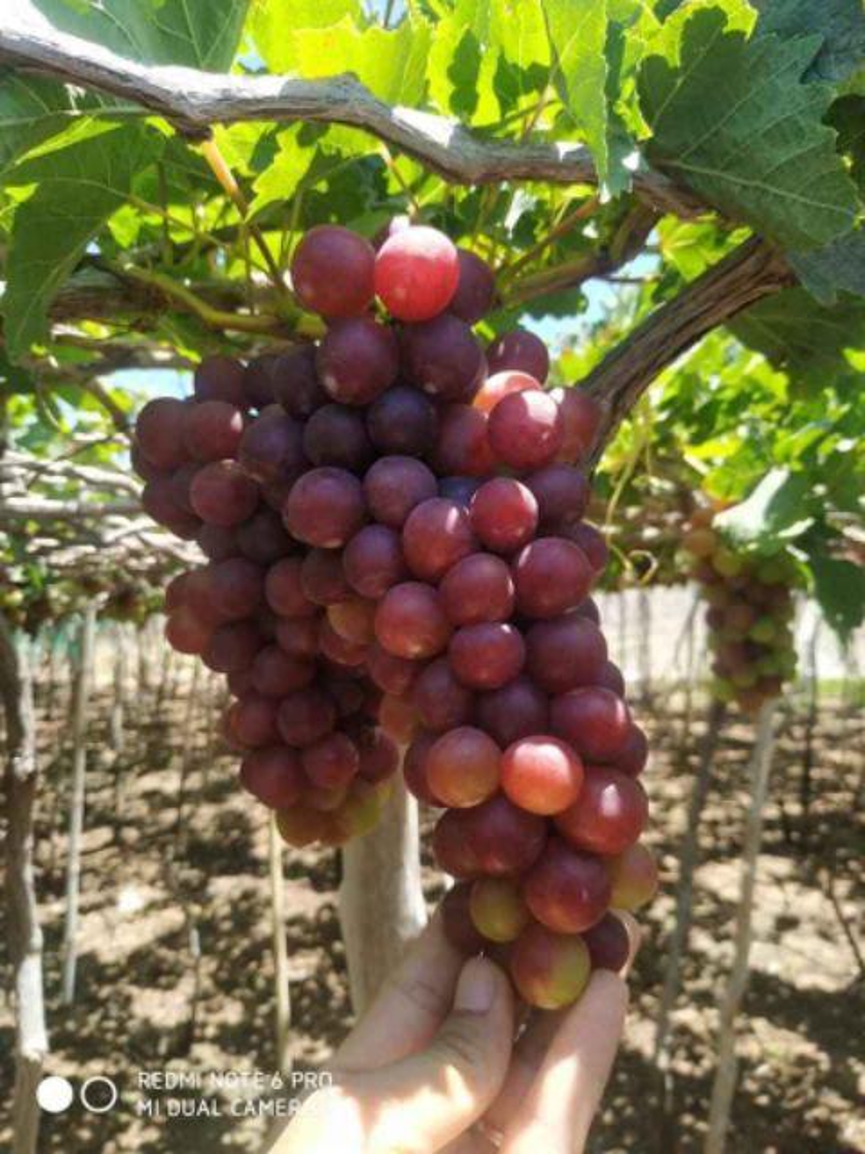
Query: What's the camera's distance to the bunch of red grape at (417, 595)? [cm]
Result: Estimated at 41.0 cm.
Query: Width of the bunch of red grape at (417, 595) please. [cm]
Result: Roughly 11.2 cm.
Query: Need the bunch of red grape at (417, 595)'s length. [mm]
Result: Somewhere around 220 mm.
